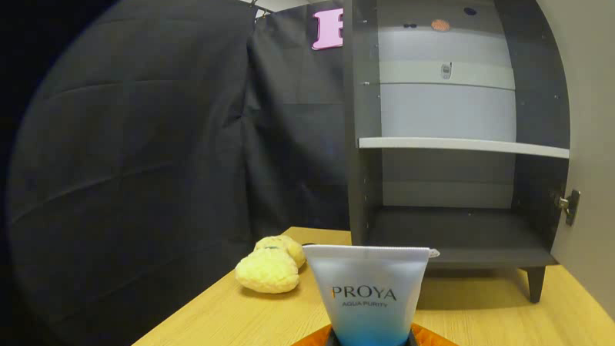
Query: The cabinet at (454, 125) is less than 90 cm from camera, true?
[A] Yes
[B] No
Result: A
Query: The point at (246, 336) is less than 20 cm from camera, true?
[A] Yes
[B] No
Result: B
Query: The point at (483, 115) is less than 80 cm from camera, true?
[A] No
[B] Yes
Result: B
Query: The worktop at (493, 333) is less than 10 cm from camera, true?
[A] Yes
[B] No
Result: B
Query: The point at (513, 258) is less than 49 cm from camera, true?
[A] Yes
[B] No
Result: A
